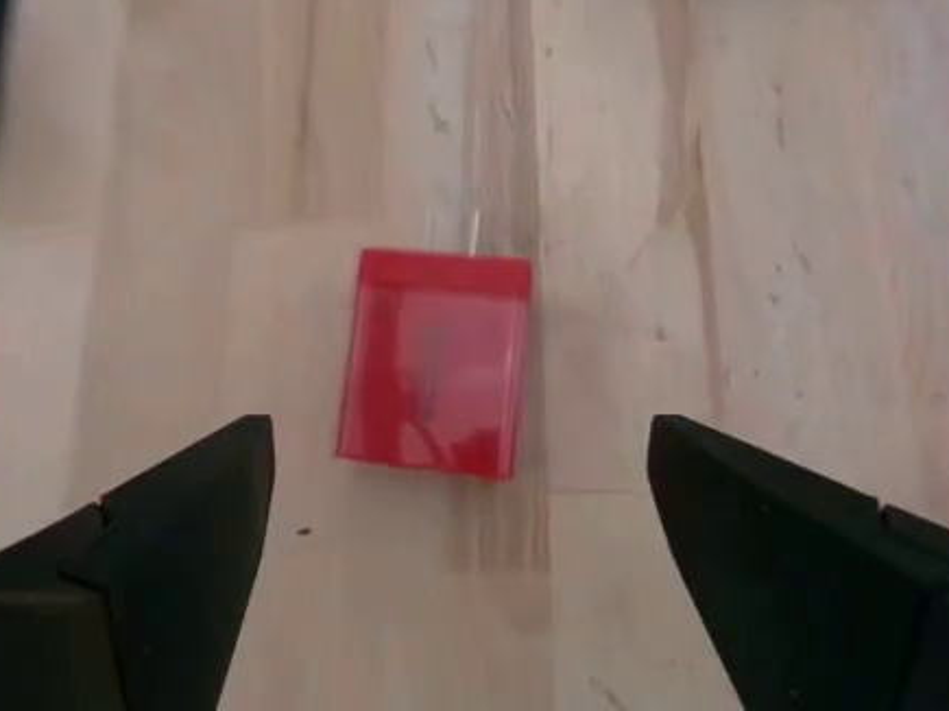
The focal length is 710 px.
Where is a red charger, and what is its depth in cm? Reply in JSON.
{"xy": [435, 380], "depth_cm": 17.0}
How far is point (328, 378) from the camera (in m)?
0.204
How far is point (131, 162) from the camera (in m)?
0.231
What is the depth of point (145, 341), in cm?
21.5
